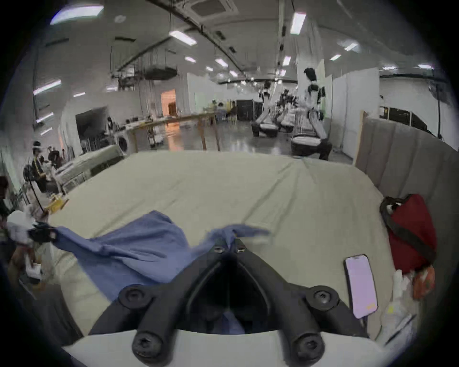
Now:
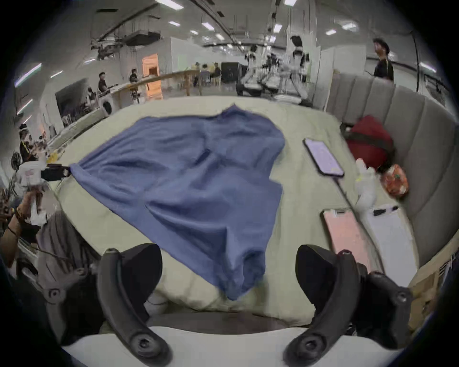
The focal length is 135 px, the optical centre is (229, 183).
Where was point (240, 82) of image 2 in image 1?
[256, 122]
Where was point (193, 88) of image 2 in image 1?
[209, 128]
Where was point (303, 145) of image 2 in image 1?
[343, 270]
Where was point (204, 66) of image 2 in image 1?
[220, 104]
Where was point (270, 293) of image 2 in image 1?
out of view
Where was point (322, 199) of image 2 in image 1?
out of view
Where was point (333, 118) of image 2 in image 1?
[367, 180]
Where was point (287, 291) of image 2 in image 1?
out of view
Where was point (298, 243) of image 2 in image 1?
out of view
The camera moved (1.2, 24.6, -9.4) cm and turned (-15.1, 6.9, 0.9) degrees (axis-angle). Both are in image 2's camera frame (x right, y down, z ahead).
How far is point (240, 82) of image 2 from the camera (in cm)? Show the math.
Same point in image 1: (256, 122)
Lens distortion: too large to triangulate
Depth: about 301.0 cm
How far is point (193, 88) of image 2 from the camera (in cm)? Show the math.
Same point in image 1: (209, 128)
Lens distortion: too large to triangulate
Depth: about 511.4 cm
